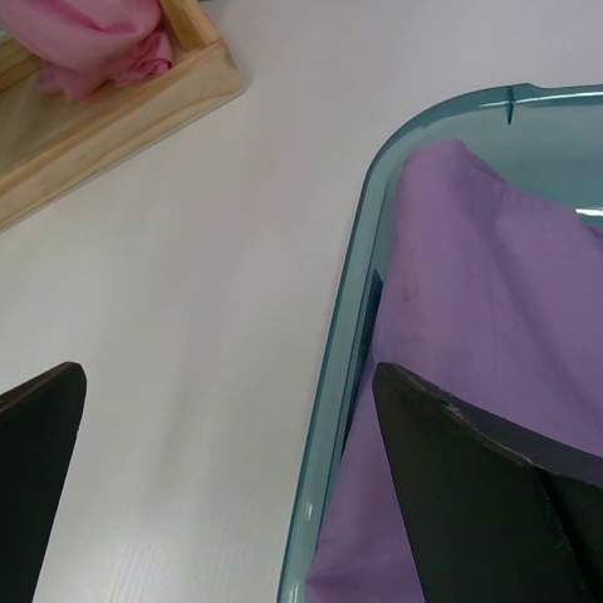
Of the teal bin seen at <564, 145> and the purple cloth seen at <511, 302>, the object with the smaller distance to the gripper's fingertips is the purple cloth.
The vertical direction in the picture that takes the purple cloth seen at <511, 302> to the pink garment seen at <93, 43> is up.
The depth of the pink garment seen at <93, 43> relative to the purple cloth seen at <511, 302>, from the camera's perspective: farther.
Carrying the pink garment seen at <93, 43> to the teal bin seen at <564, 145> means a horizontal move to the right in the frame.
